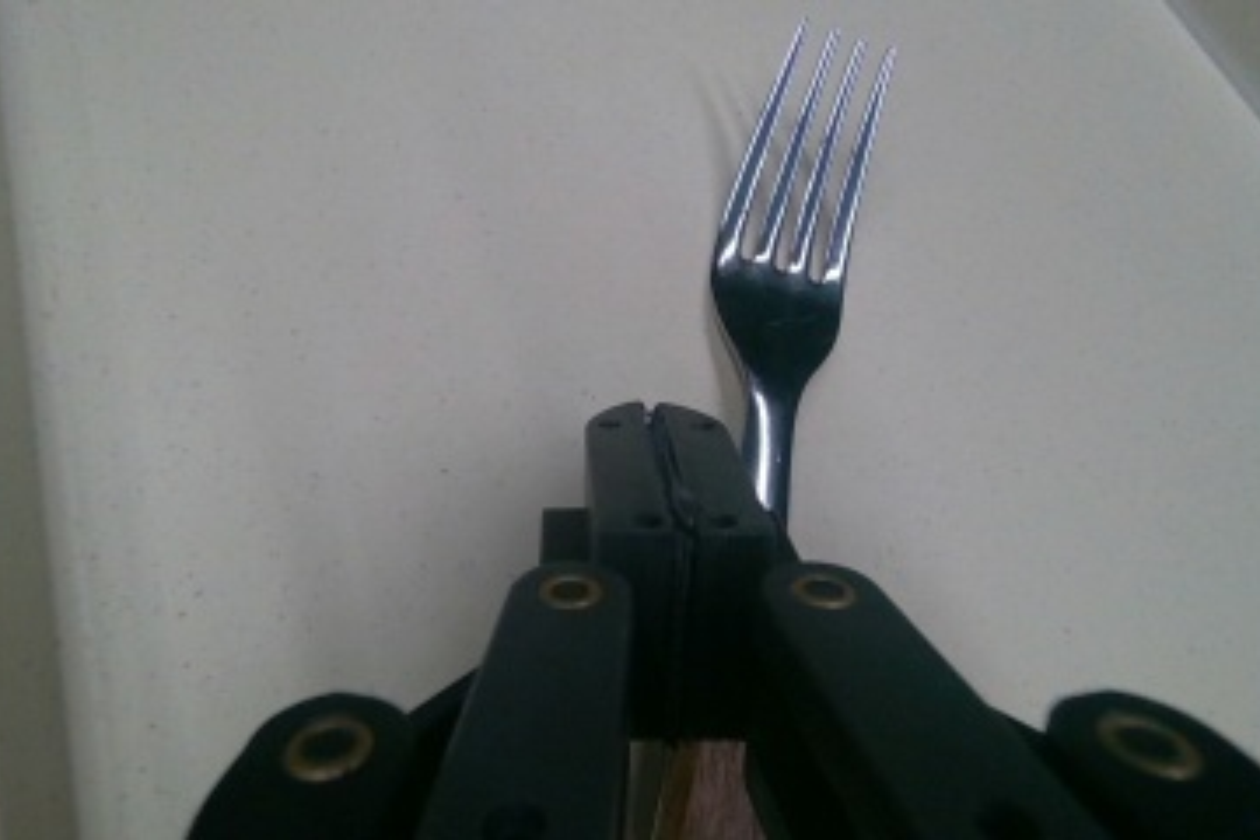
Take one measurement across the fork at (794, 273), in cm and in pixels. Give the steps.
Physical size ≈ 2.4 cm
Endpoints: (716, 257), (846, 284)
Size in pixels = sqrt((846 - 716)^2 + (284 - 257)^2) = 133 px
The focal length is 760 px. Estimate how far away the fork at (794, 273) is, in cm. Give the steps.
Depth = focal length * physical size / size in pixels = 760 * 2.4 / 133 = 13.7 cm
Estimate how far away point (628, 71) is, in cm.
14.7
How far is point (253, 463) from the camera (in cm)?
10.5
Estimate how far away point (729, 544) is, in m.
0.073
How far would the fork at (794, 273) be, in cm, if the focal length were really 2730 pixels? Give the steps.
Depth = focal length * physical size / size in pixels = 2730 * 2.4 / 133 = 49.3 cm
